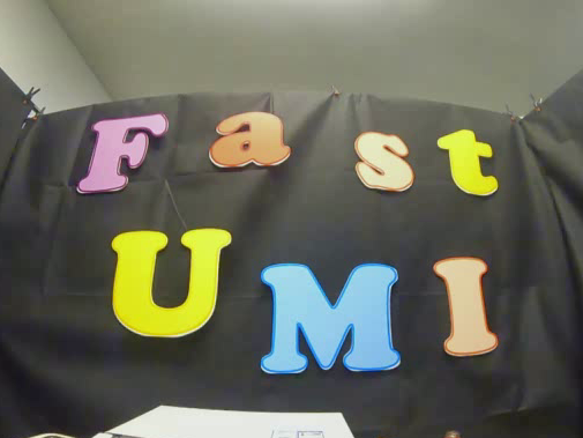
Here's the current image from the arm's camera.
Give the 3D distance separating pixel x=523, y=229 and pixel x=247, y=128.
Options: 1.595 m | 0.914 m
0.914 m
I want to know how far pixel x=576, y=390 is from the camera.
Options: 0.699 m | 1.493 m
0.699 m
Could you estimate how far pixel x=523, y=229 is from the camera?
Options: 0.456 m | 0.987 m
0.987 m
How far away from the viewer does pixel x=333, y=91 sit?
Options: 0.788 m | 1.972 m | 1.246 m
1.246 m
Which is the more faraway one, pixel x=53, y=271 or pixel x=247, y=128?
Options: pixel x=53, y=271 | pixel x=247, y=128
pixel x=247, y=128
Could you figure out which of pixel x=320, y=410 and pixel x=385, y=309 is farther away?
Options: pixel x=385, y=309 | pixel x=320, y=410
pixel x=385, y=309
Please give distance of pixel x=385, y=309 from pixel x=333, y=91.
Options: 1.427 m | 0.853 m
0.853 m
